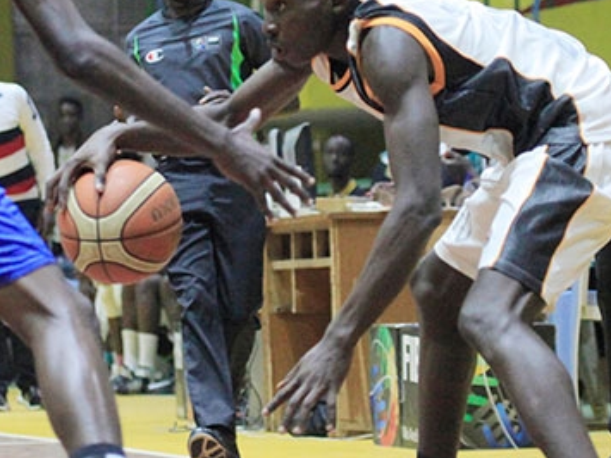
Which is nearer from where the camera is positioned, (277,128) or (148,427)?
(148,427)

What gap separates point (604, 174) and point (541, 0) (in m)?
12.8

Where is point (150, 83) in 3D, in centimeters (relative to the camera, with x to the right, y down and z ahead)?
(-33, -31, 465)

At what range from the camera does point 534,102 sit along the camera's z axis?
5.95 metres

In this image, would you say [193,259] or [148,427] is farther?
[148,427]

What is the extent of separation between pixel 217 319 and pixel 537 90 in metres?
3.29

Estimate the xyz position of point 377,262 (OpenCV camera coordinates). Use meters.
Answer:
(0.17, 0.08, 5.31)

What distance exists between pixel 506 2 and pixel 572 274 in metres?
13.8

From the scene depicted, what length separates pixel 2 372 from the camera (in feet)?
44.7

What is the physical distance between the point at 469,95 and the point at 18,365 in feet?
29.2

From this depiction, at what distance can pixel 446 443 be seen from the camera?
20.0 feet

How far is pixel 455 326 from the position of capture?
606cm

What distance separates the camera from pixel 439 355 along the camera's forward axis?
6077 mm

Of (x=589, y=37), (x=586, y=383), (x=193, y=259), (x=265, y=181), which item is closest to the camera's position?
(x=265, y=181)

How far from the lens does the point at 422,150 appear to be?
5.36 meters

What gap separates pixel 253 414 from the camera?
11.6 metres

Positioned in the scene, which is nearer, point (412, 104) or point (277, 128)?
point (412, 104)

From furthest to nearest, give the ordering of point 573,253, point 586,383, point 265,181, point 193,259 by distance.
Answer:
1. point 586,383
2. point 193,259
3. point 573,253
4. point 265,181

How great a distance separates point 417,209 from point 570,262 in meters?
0.66

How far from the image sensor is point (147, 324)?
1624cm

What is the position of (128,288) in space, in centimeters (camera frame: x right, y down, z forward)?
(-129, 43, 1607)

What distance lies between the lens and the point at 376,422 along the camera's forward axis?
34.3ft

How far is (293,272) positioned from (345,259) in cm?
61
